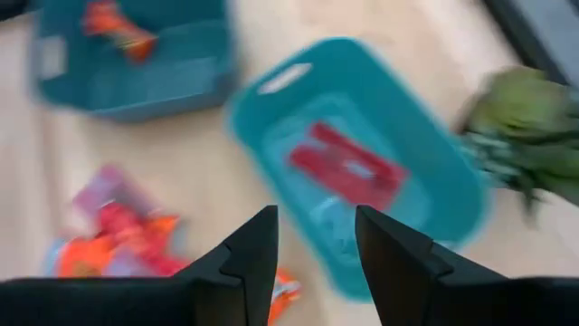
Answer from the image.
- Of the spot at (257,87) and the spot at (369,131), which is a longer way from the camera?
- The spot at (369,131)
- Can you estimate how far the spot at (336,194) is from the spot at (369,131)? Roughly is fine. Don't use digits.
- Three inches
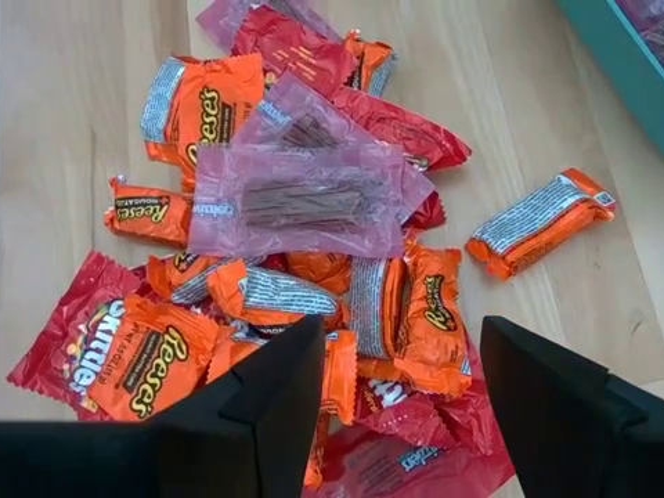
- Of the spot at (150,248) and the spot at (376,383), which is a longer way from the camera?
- The spot at (150,248)
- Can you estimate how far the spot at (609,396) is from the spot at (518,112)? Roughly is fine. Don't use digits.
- Nine inches
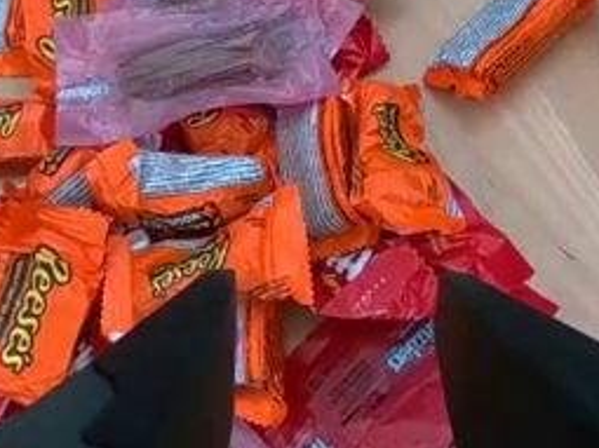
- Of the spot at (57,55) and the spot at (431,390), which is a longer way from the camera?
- The spot at (57,55)
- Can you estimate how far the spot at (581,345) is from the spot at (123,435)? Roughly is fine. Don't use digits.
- Two inches
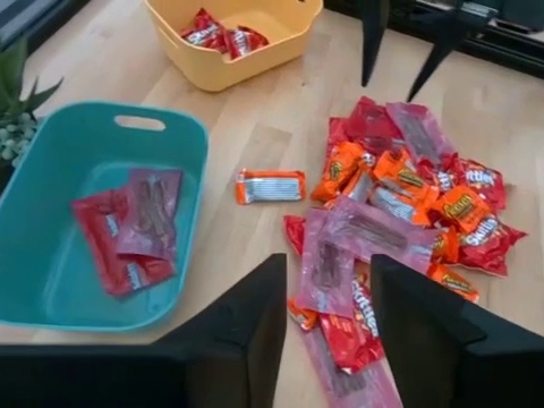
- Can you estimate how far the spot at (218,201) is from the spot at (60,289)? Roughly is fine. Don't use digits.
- Seven inches
